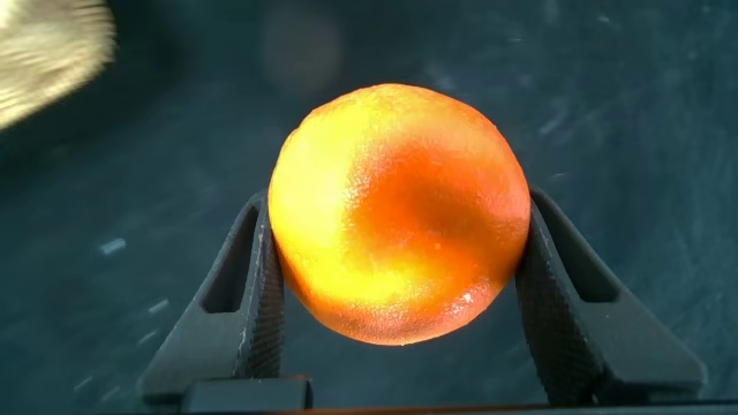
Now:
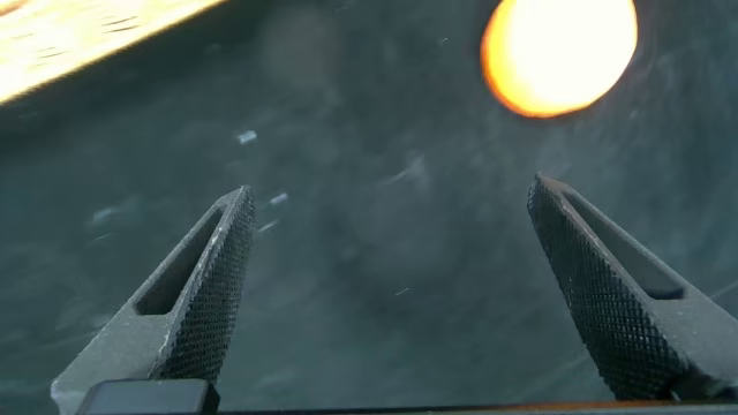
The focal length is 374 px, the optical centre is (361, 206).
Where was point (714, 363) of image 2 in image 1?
on the gripper
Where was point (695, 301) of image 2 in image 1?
on the gripper
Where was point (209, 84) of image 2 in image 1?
[55, 195]
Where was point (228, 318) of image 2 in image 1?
on the gripper
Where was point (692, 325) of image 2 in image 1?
on the gripper
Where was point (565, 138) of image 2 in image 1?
hidden
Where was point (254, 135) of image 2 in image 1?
[118, 245]
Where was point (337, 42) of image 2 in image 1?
[209, 132]
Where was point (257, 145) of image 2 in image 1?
[123, 256]
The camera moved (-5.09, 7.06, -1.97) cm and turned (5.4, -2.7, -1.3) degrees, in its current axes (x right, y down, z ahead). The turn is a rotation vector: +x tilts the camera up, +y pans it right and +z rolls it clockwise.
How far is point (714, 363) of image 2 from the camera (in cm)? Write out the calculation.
Same point in image 1: it moves with the camera, so can't triangulate
Estimated depth ~ 6.1 cm
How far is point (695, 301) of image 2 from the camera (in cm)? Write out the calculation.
Same point in image 1: it moves with the camera, so can't triangulate
Estimated depth ~ 7.2 cm
